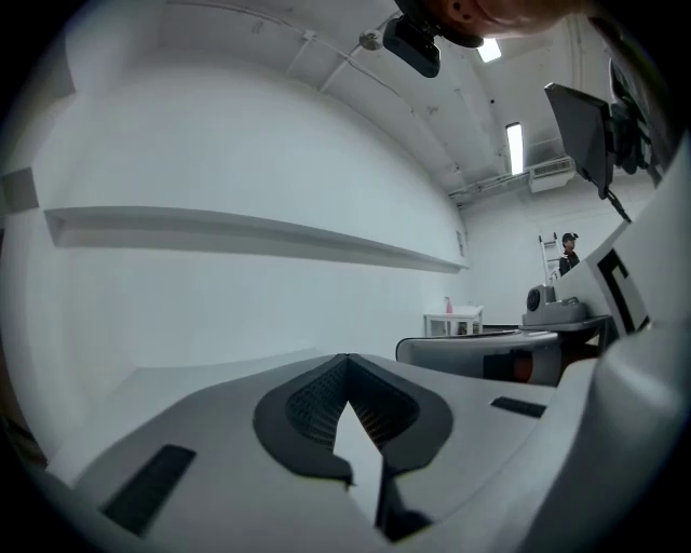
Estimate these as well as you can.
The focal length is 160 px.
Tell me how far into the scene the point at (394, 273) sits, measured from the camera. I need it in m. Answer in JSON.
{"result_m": 1.68}

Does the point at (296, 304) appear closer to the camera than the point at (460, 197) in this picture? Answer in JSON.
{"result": true}

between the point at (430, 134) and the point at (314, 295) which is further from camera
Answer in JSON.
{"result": "point at (430, 134)"}

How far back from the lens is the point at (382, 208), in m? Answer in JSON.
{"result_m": 1.41}

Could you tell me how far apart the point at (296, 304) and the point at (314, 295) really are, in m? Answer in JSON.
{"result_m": 0.14}

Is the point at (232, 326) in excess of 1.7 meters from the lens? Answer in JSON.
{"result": false}

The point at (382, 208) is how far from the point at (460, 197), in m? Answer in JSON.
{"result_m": 3.14}

